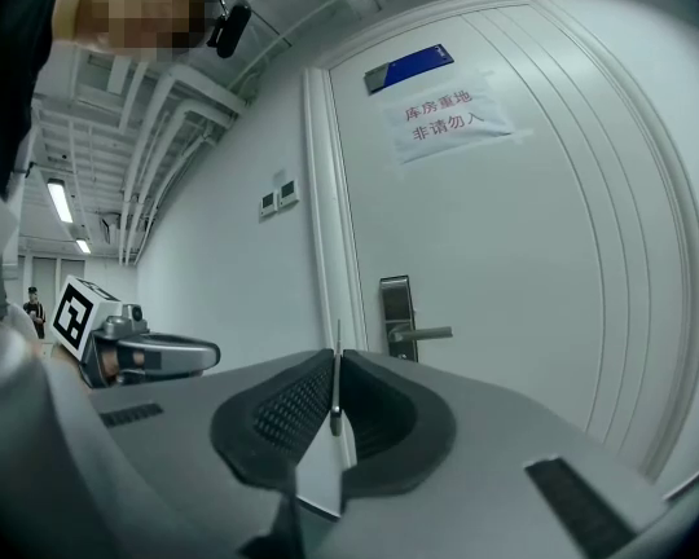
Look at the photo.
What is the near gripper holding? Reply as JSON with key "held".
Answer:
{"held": "thin metal key-like object"}
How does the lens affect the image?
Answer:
Strong wide-angle distortion
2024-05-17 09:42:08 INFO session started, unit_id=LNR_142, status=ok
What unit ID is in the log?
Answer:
The unit ID in the log is LNR_142.
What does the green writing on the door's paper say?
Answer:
The writing is red, not green: 库房重地 非请勿入
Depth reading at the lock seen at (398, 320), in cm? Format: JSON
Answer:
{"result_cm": 47.2}
